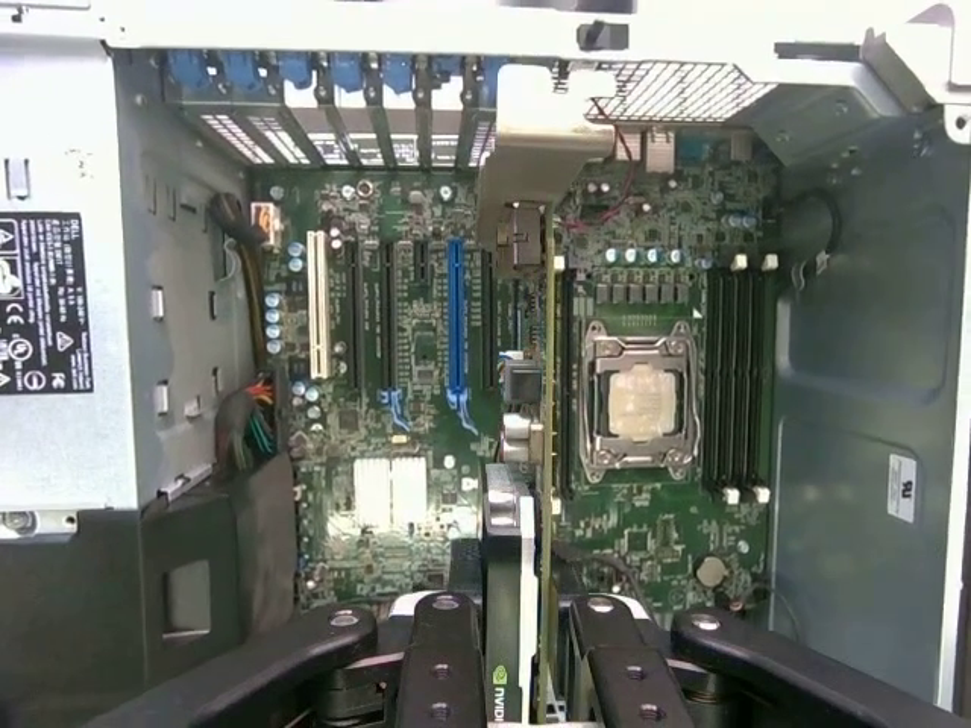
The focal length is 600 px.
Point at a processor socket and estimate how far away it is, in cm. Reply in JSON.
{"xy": [639, 393], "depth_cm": 37.4}
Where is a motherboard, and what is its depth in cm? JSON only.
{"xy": [399, 329], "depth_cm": 36.4}
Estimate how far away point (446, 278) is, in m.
0.364
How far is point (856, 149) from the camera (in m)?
0.287
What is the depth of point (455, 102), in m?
0.255
